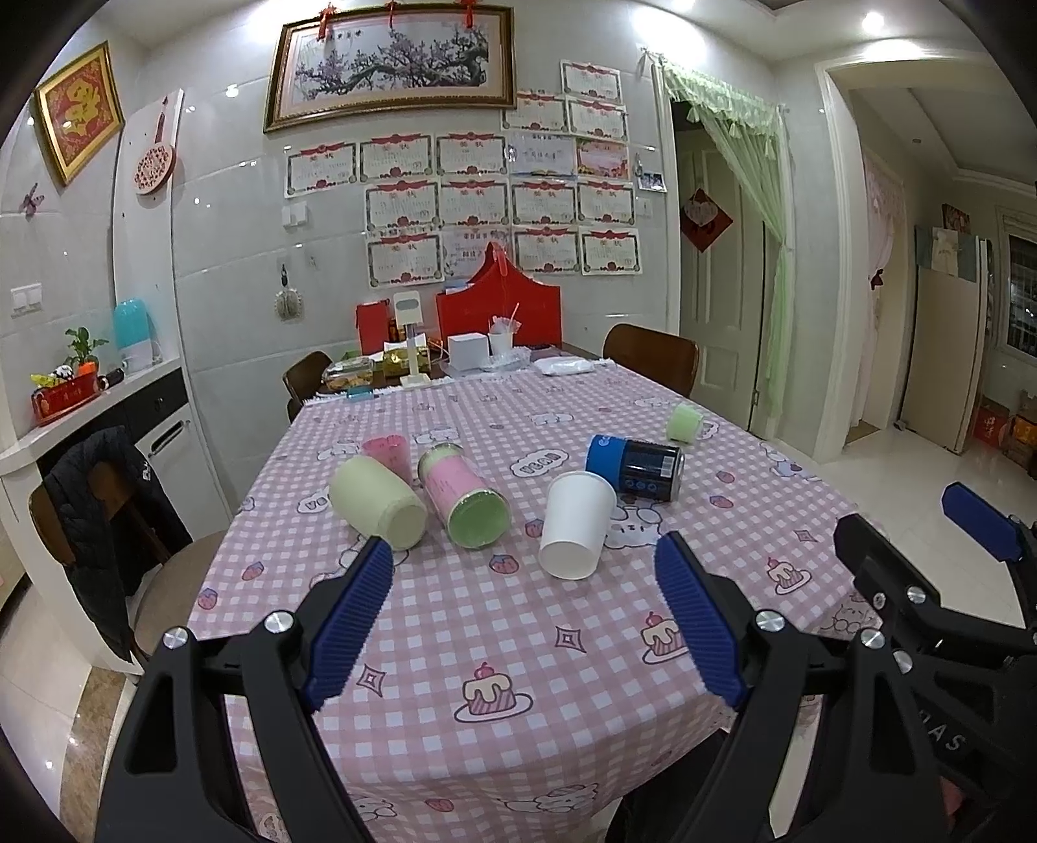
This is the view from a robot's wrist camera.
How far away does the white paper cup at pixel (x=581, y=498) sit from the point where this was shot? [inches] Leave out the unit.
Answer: 14.3
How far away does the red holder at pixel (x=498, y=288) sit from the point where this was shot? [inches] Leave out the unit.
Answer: 48.6
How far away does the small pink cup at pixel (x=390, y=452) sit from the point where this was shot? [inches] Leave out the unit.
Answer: 18.6
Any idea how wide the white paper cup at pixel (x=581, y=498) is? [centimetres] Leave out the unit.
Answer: 5.8
